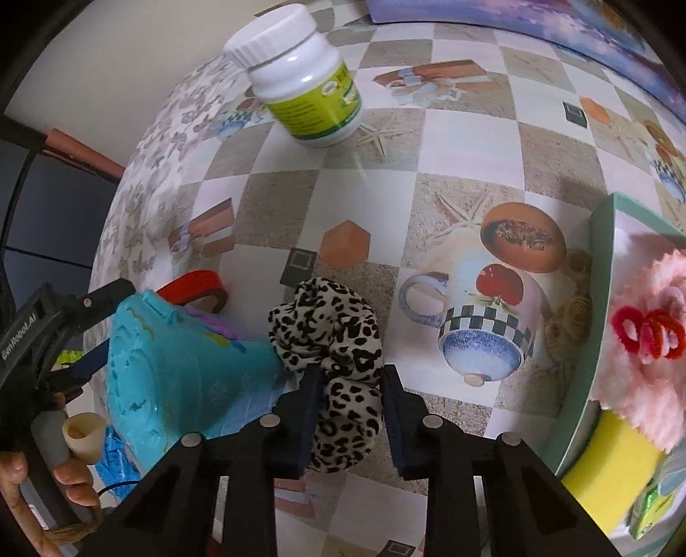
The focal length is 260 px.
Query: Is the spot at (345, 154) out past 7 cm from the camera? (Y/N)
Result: Y
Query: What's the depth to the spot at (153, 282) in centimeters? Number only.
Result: 22.0
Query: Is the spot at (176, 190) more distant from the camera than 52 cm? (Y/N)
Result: N
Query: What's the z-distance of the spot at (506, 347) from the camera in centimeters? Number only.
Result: 11.5
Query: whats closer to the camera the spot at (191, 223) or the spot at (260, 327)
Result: spot at (260, 327)
